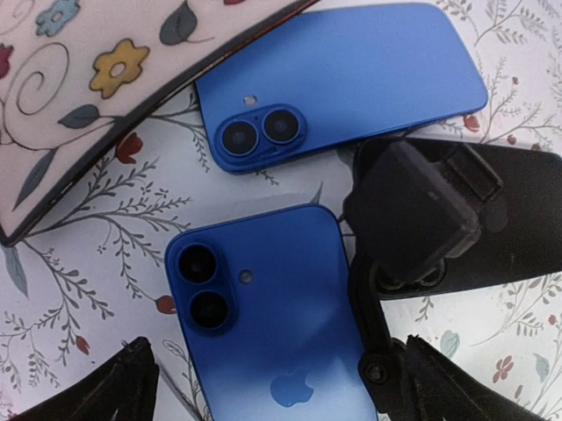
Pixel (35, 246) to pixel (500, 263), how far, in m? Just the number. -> 0.240
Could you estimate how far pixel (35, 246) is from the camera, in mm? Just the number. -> 122
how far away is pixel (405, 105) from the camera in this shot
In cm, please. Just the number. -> 12.5
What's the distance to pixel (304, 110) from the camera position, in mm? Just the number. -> 123
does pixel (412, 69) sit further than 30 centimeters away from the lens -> No.
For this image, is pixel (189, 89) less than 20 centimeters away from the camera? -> Yes.
